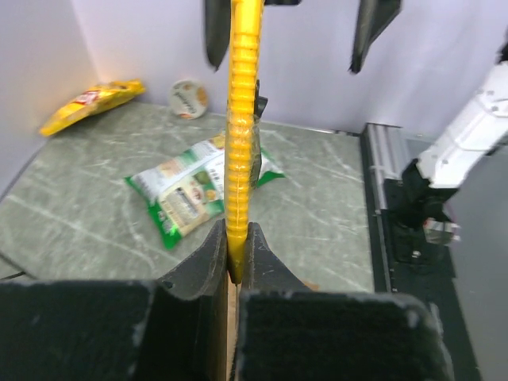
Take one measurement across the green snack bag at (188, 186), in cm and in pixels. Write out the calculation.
Actual size ≈ 13.1 cm
Edge pixels: (174, 157), (205, 221)
Size in pixels = sqrt((205 - 174)^2 + (221 - 157)^2) = 71 px
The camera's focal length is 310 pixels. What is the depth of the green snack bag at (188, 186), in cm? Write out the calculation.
Depth = focal length * actual size / size in pixels = 310 * 13.1 / 71 = 57.2 cm
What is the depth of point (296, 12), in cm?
61.8
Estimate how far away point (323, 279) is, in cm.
54.8
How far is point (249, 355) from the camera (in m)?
0.030
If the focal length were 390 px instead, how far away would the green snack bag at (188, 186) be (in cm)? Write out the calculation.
Depth = focal length * actual size / size in pixels = 390 * 13.1 / 71 = 72.0 cm
